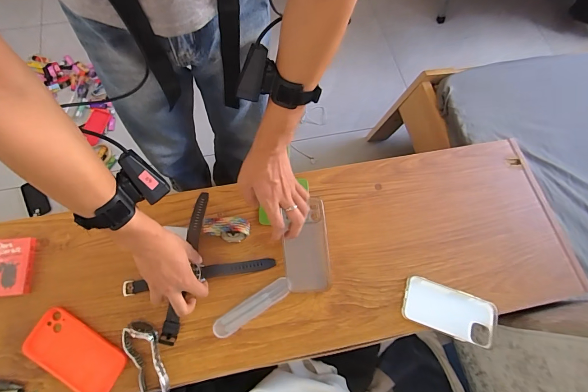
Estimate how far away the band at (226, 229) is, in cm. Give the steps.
Endpoints: (202, 229), (250, 229)
True span ≈ 8.1 cm
Apparent span = 250 - 202 = 48 px
Focal length ≈ 320 px
Depth = focal length * true span / apparent span = 320 * 8.1 / 48 = 54.0 cm
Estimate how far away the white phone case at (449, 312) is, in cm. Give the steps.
Endpoints: (403, 297), (495, 328)
True span ≈ 16.0 cm
Apparent span = sqrt((495 - 403)^2 + (328 - 297)^2) = 97 px
Depth = focal length * true span / apparent span = 320 * 16.0 / 97 = 52.8 cm
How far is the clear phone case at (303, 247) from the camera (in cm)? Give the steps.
Endpoints: (310, 198), (317, 291)
True span ≈ 16.1 cm
Apparent span = sqrt((317 - 310)^2 + (291 - 198)^2) = 93 px
Depth = focal length * true span / apparent span = 320 * 16.1 / 93 = 55.4 cm
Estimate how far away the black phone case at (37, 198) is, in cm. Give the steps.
Endpoints: (26, 183), (36, 217)
True span ≈ 13.7 cm
Apparent span = sqrt((36 - 26)^2 + (217 - 183)^2) = 35 px
Depth = focal length * true span / apparent span = 320 * 13.7 / 35 = 125.3 cm
